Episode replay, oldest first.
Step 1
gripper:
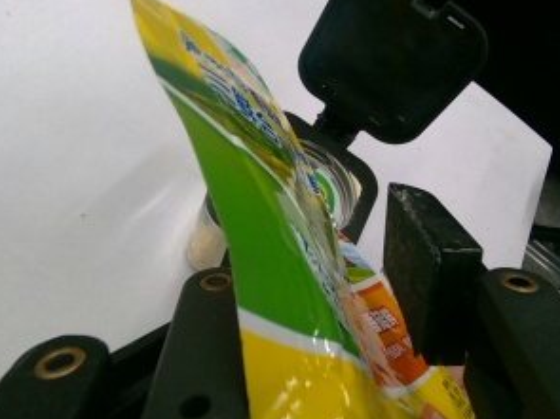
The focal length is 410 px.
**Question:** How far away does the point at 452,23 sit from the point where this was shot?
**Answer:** 16.9 cm.

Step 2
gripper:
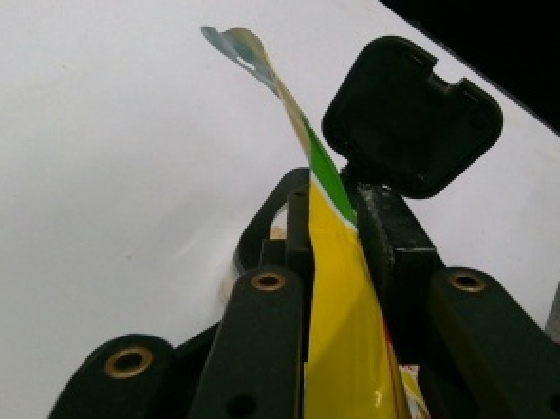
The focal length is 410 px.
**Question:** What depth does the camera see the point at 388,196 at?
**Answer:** 10.8 cm.

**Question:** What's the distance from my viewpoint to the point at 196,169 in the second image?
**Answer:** 30.3 cm.

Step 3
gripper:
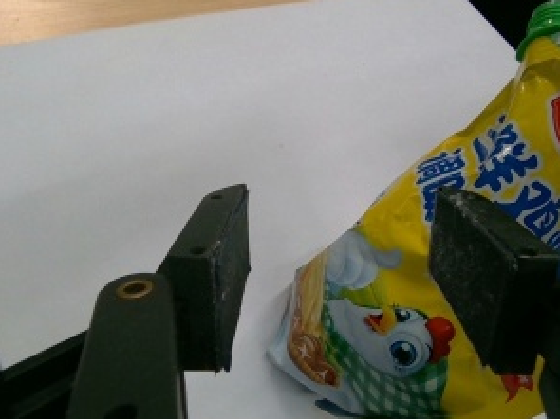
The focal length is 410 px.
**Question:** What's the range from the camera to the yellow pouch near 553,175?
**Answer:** 13.4 cm.

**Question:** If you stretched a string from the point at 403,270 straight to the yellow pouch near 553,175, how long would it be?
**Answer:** 6.2 cm.

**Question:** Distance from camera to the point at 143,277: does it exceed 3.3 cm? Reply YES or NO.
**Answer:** YES.

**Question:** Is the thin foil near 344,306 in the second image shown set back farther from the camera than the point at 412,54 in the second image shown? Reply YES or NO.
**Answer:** NO.

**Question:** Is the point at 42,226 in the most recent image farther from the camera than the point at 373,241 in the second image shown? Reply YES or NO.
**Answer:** YES.

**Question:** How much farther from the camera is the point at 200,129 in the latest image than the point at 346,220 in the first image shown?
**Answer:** 7.8 cm.

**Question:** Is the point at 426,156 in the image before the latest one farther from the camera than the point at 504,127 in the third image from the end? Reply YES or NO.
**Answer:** NO.

